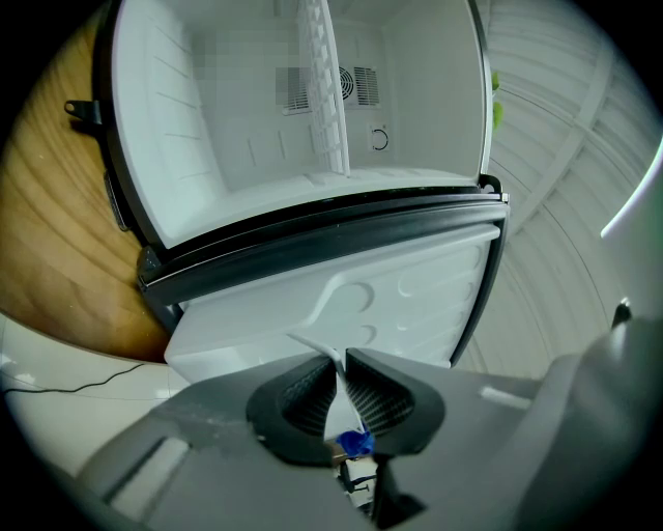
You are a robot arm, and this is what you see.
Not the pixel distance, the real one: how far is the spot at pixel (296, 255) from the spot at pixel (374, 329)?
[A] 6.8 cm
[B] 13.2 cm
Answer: [B] 13.2 cm
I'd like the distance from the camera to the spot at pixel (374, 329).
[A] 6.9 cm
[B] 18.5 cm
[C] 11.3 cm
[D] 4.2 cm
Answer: [B] 18.5 cm
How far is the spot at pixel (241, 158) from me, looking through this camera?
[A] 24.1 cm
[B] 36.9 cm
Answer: [A] 24.1 cm
